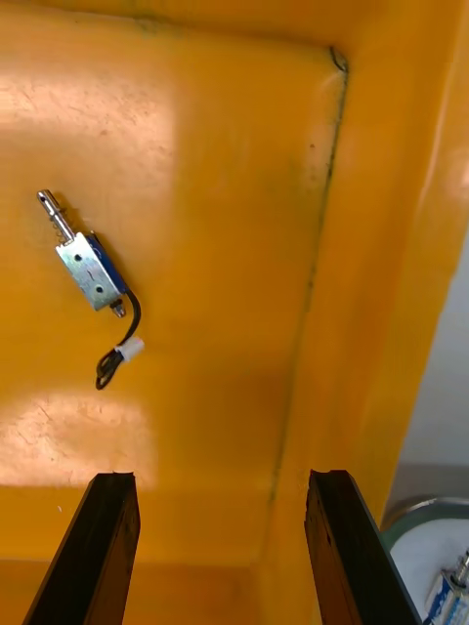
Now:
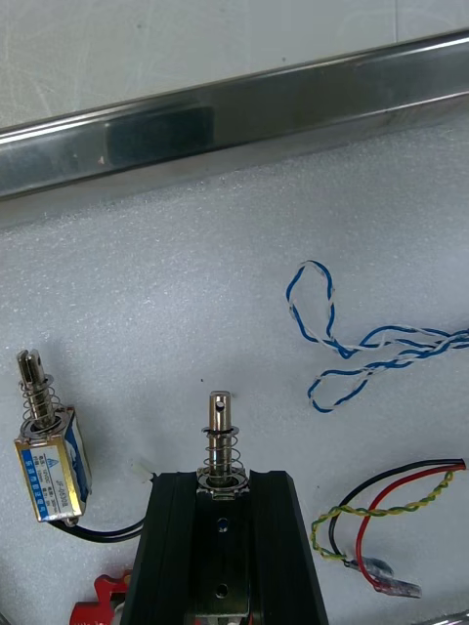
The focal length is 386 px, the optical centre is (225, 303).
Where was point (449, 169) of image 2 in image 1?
out of view
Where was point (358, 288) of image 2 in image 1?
out of view
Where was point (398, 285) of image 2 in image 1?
out of view
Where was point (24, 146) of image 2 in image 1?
out of view
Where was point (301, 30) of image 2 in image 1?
out of view
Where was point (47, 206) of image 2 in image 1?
out of view
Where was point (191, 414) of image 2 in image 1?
out of view
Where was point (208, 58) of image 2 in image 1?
out of view
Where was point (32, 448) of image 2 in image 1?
[461, 596]
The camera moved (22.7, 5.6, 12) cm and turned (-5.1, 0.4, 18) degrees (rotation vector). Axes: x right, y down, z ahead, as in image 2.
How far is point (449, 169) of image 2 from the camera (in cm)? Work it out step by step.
Match in image 1: out of view, so can't triangulate
Depth by eye ≈ 11.3 cm
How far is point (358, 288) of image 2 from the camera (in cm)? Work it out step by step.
Match in image 1: out of view, so can't triangulate
Depth by eye ≈ 12.2 cm
